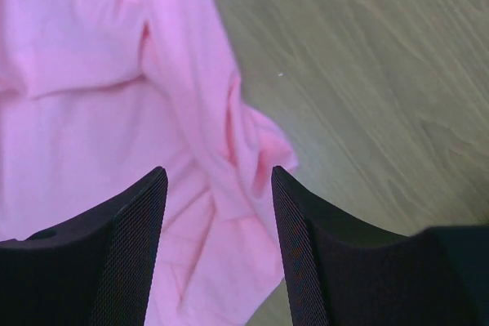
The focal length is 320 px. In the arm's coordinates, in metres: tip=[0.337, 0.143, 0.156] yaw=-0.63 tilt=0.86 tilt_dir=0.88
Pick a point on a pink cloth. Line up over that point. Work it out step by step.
Pink cloth: pixel (103, 78)
Where the gripper would land: (213, 151)
Offset right in the picture ≈ -0.093 m
Offset up in the picture ≈ 0.063 m
Picture right, in the arm's axes = (cos(yaw), sin(yaw)) = (cos(-0.63), sin(-0.63)) = (0.808, -0.589)
Picture up, in the arm's axes = (-sin(yaw), cos(yaw)) = (0.589, 0.808)
Move = offset right × picture right + offset up × picture up = -0.093 × (0.808, -0.589) + 0.063 × (0.589, 0.808) = (-0.038, 0.106) m
Goal = tip + move = (0.337, 0.143) + (-0.038, 0.106) = (0.299, 0.249) m
Length of the move = √((-0.038)² + 0.106²) = 0.113 m
Lined up already (within 0.02 m)? 0.113 ≥ 0.02, so no
